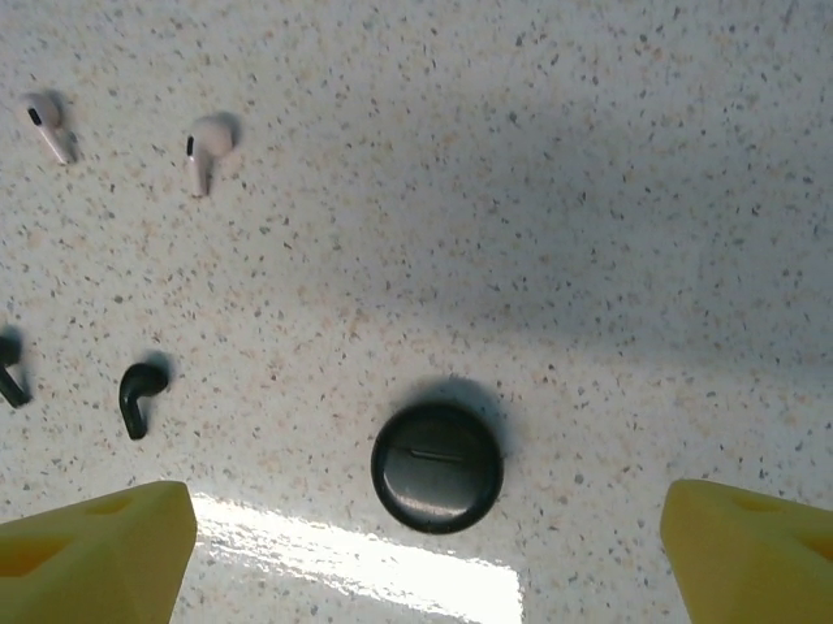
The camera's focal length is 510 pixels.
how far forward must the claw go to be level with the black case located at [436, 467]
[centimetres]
7.4
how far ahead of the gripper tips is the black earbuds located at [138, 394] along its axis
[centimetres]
10.1
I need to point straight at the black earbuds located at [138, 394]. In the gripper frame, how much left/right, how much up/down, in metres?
0.115 left, 0.046 down
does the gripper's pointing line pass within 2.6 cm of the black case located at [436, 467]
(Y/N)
N.
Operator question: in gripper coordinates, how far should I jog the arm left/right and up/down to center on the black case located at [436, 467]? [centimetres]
0.5 right, 5.8 down
